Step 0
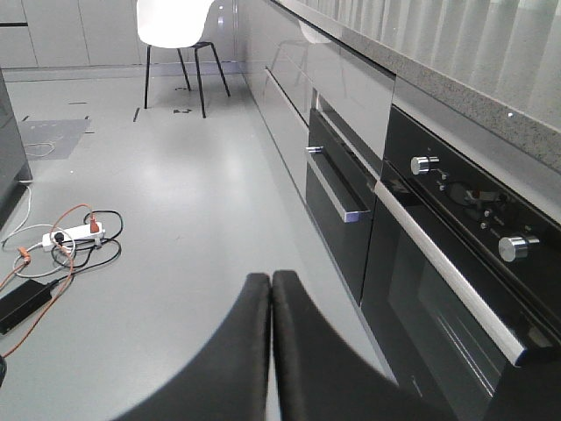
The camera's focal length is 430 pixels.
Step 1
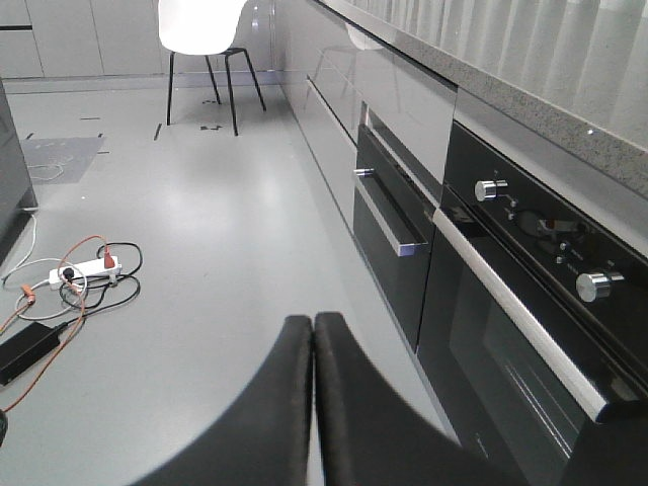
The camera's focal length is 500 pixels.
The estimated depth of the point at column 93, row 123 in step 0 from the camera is 2.77 m.
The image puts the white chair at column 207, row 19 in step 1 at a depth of 2.79 m.
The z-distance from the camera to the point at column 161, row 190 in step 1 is 2.25 m.
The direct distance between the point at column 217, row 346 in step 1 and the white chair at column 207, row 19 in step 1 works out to 2.05 m.
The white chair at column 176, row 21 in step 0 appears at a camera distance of 2.81 m.
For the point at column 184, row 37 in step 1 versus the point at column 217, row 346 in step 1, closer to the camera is the point at column 217, row 346 in step 1.
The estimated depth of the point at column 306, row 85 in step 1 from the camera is 2.44 m.
